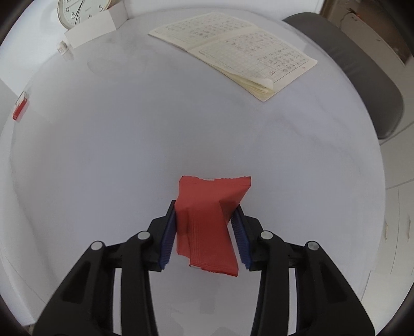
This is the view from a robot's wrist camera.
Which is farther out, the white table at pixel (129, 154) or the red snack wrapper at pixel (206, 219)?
The white table is farther.

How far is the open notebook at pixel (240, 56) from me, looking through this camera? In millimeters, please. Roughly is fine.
It's roughly 183 millimetres from the lens.

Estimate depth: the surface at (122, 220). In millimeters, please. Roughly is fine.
Its depth is about 129 millimetres.

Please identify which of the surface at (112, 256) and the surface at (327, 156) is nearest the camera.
That would be the surface at (112, 256).

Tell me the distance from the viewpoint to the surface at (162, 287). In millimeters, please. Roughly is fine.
Close to 112 millimetres.

